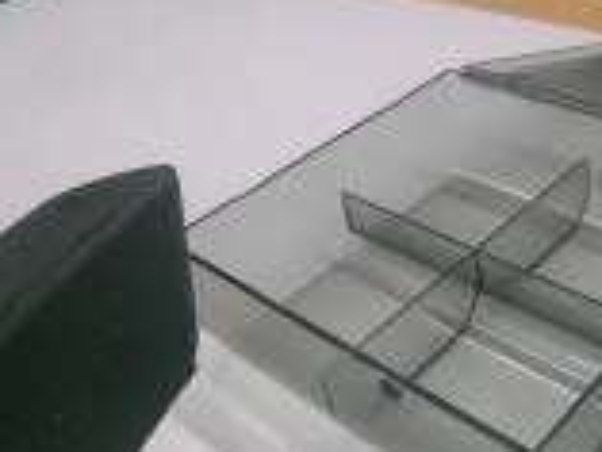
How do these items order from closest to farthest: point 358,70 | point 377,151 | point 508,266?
point 508,266 → point 377,151 → point 358,70

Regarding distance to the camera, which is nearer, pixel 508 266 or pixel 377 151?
pixel 508 266

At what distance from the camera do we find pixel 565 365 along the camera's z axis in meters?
0.227

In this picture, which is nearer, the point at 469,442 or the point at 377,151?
the point at 469,442

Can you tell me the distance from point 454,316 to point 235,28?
30.6 centimetres

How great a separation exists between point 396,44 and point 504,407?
0.265 metres

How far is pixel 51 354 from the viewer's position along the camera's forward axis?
7.3 centimetres

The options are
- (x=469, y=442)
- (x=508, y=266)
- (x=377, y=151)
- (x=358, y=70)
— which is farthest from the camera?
(x=358, y=70)

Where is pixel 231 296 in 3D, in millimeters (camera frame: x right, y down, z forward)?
(-16, 18, 232)

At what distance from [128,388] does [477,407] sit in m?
0.161

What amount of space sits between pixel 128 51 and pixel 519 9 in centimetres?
23.0

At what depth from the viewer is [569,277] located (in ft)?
0.852

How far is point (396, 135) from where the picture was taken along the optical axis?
293 millimetres

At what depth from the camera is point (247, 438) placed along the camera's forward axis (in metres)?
0.244

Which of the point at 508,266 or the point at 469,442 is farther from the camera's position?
the point at 508,266

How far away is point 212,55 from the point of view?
477 mm

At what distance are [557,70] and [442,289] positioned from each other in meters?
0.178

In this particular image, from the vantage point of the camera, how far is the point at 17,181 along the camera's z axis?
15.57 inches

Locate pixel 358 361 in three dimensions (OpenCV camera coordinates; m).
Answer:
(0.014, 0.031, 0.194)

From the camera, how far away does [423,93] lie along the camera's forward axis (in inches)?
11.52

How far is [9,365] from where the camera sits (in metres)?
0.068

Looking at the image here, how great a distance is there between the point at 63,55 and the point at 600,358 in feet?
1.273

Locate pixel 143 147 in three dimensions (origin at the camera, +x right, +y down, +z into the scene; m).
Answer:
(-0.067, -0.036, 0.400)
